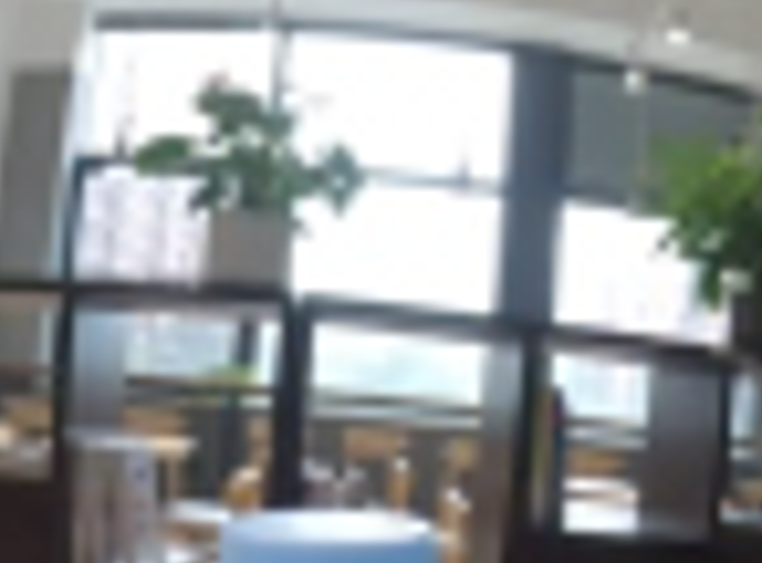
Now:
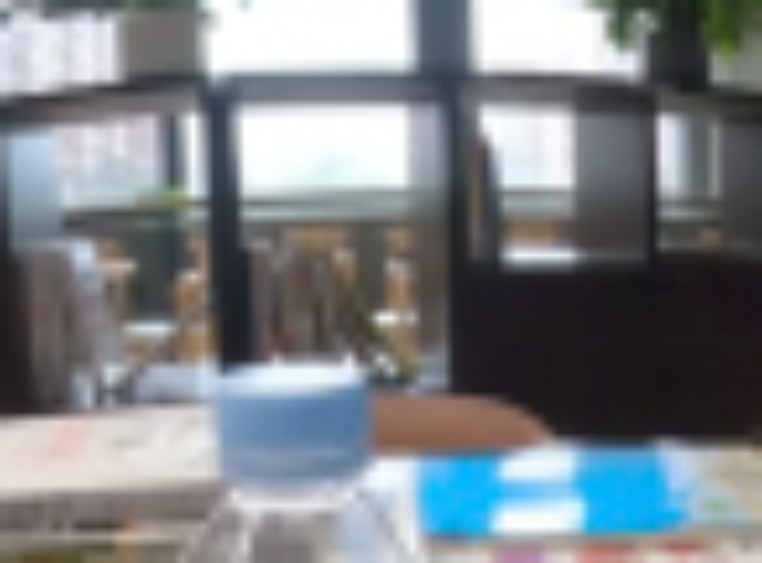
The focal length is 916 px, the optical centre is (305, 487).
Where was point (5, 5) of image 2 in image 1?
[104, 152]
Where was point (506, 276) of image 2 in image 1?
[564, 539]
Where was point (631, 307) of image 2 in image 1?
out of view
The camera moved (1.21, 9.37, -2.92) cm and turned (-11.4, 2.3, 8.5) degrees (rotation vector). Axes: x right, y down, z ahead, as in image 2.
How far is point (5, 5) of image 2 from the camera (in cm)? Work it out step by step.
In image 1: (104, 152)
Lens distortion: too large to triangulate
Depth ≈ 564.7 cm
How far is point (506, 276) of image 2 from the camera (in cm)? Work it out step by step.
In image 1: (564, 539)
Lens distortion: too large to triangulate
Depth ≈ 148.8 cm
